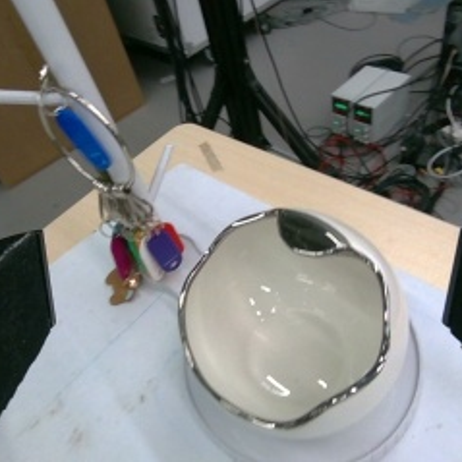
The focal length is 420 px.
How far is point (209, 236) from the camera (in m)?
0.416
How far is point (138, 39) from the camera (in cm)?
216.5
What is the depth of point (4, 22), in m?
1.440
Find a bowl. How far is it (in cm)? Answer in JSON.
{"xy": [294, 333], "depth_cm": 30.3}
